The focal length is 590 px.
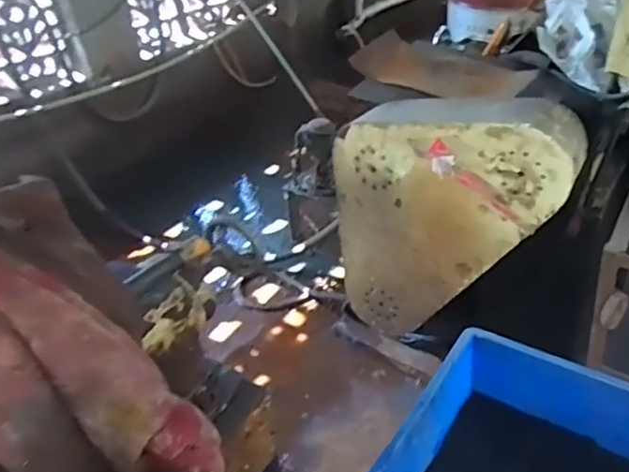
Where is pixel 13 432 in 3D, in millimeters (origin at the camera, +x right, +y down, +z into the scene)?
(-263, 177, 632)

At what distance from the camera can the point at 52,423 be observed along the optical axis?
0.660 metres

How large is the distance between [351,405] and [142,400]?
122.6cm

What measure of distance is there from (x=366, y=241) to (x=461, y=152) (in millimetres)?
455

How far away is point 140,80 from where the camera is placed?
110.83 inches

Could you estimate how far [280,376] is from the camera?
75.44 inches

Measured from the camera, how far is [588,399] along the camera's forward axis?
32.41 inches

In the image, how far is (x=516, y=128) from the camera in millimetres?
1139

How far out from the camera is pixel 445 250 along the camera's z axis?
1483mm

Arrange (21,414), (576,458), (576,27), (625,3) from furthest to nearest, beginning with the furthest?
(576,27) → (625,3) → (576,458) → (21,414)

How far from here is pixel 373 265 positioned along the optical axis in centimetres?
163.8

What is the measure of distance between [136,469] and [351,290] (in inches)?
43.76

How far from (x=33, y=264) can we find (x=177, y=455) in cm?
24.7

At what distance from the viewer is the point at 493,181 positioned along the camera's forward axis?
123.2 centimetres

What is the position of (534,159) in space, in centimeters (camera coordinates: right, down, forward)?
(45.9, -15.9, 114.4)

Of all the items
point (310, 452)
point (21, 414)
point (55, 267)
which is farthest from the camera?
point (310, 452)

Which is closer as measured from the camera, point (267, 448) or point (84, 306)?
point (84, 306)

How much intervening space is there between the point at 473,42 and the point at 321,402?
1.275 meters

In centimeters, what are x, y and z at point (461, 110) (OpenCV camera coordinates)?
(34.8, -29.6, 131.6)

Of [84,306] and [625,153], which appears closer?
[84,306]

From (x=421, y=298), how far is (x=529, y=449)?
0.743 metres

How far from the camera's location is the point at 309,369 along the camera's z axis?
1915 millimetres

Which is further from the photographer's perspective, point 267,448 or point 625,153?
point 625,153
